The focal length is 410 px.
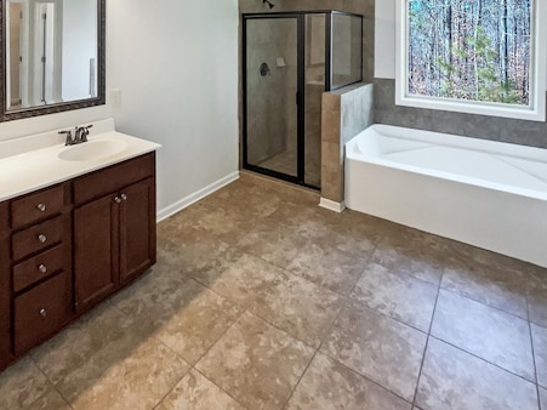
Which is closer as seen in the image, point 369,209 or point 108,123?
point 108,123

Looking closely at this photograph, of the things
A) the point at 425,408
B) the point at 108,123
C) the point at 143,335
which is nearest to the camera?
the point at 425,408

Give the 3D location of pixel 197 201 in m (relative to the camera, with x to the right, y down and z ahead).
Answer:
(-0.75, -0.03, 3.94)

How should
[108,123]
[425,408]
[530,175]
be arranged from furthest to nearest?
1. [530,175]
2. [108,123]
3. [425,408]

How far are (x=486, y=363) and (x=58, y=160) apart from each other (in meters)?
2.47

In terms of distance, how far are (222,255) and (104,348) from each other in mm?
1130

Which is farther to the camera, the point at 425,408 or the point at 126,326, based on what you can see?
the point at 126,326

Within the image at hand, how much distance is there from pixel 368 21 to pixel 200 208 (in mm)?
2635

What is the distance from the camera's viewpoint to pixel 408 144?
4362mm

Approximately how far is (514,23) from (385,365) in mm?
3339

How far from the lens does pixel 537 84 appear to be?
366 cm

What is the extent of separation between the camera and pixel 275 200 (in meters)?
4.10

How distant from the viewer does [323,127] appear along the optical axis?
3.78m

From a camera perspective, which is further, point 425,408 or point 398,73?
point 398,73

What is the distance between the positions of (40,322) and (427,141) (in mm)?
3762

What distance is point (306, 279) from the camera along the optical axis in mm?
2801

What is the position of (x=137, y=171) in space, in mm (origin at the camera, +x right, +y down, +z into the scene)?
(-828, -204, 2440)

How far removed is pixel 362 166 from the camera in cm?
374

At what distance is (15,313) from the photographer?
1.88 metres

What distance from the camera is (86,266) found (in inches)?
87.4

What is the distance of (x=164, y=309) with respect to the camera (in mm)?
2419

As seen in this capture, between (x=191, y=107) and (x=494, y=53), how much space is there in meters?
2.86

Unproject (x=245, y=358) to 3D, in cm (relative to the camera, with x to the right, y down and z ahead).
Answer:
(-14, 76, 210)
